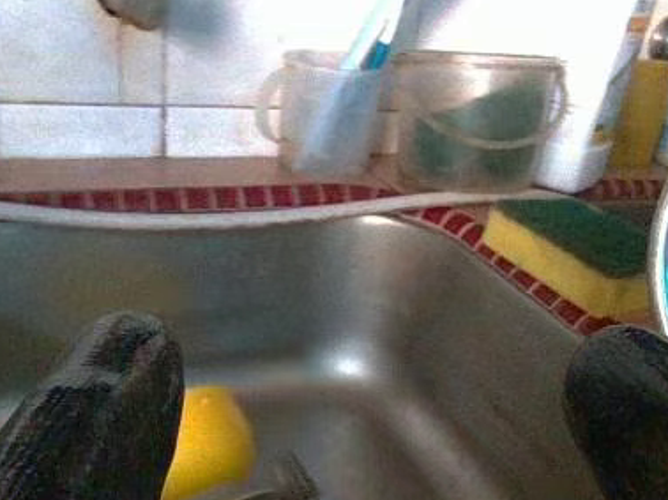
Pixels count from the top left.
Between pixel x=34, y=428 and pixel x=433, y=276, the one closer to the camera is pixel x=34, y=428.
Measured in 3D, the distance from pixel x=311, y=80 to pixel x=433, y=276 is 15.1 centimeters.
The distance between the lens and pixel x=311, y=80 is 47.6 centimeters.
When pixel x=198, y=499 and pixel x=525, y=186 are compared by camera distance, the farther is pixel x=525, y=186.
